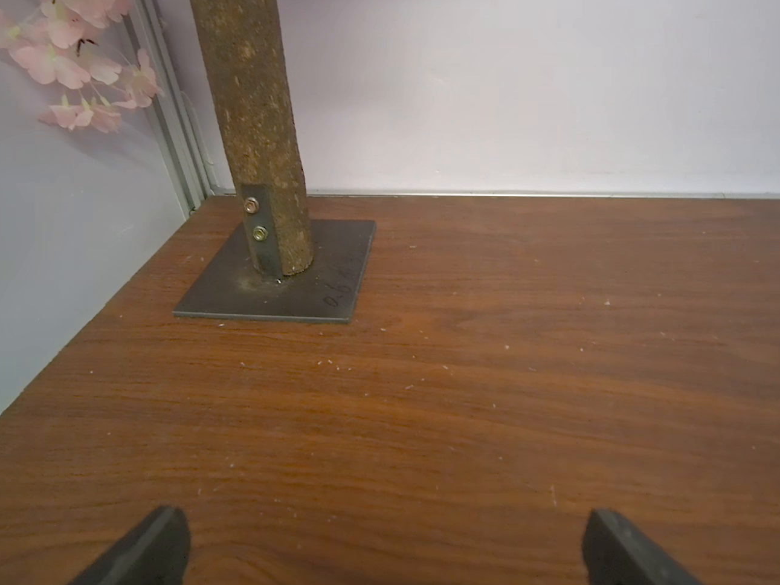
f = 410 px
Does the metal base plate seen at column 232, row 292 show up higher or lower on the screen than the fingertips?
higher
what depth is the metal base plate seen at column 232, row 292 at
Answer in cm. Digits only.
33
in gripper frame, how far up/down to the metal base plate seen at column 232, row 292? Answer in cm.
7 down
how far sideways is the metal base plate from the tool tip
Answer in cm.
12 left
